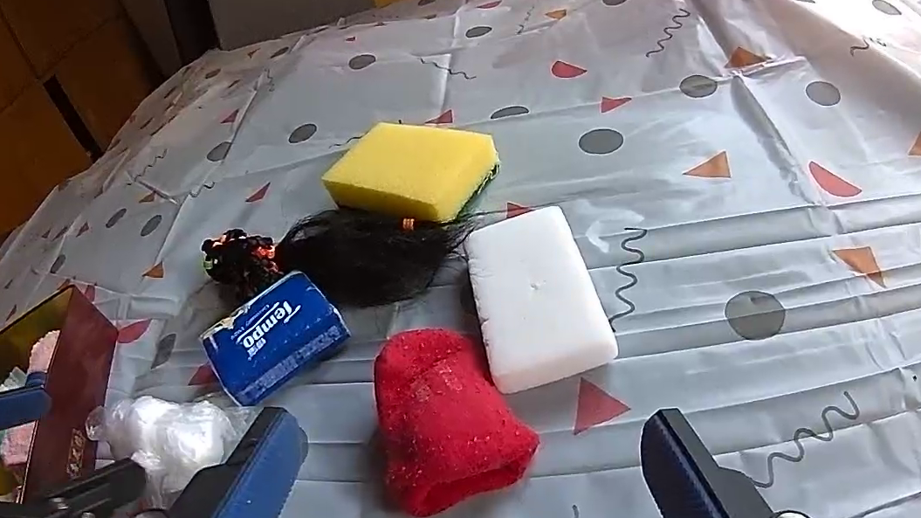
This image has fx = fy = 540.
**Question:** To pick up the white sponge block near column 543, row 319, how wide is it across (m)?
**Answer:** roughly 0.056 m

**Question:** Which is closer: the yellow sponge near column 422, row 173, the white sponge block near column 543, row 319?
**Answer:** the white sponge block

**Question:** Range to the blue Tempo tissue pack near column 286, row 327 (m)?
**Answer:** roughly 0.270 m

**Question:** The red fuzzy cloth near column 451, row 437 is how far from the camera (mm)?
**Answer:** roughly 200 mm

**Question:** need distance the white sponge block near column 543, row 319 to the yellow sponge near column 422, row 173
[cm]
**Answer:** roughly 13.6 cm

